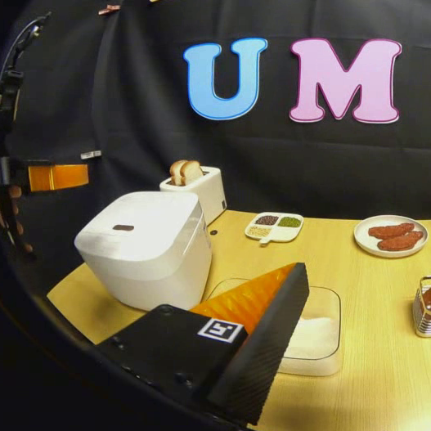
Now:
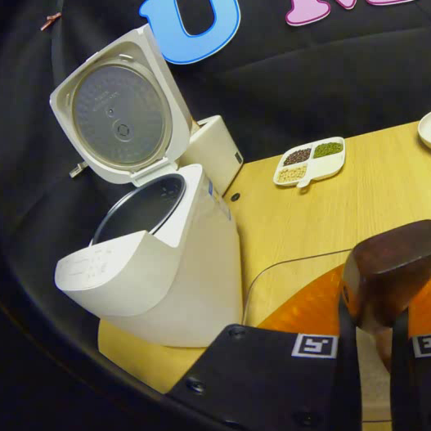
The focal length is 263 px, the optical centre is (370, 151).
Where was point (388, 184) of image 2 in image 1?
[317, 259]
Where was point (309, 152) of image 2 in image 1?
[276, 220]
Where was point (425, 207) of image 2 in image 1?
[335, 280]
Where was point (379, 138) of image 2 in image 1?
[328, 225]
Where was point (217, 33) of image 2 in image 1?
[237, 103]
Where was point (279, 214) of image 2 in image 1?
[240, 257]
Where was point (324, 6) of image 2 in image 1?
[319, 112]
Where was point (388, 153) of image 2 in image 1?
[329, 237]
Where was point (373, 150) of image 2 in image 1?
[320, 233]
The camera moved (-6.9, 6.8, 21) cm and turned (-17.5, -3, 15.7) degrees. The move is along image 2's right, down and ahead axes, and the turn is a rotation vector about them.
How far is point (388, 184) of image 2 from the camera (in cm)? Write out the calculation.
Match in image 1: (317, 259)
Lens distortion: too large to triangulate
Depth ≈ 44.3 cm
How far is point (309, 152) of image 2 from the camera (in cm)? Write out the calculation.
Match in image 1: (276, 220)
Lens distortion: too large to triangulate
Depth ≈ 58.5 cm
